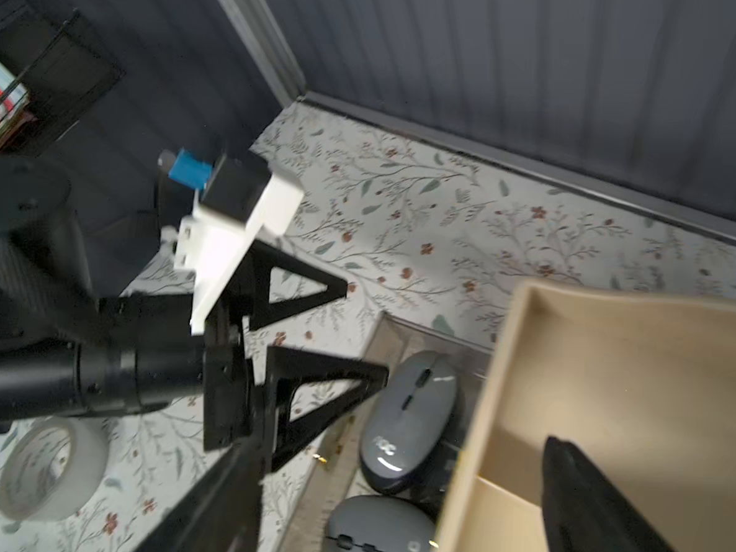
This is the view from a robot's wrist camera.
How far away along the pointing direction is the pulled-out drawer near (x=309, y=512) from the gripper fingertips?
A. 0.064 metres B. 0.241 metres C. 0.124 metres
C. 0.124 metres
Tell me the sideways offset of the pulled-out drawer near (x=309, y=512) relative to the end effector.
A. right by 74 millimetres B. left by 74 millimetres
B. left by 74 millimetres
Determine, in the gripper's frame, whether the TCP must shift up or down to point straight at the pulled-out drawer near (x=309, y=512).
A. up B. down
B. down
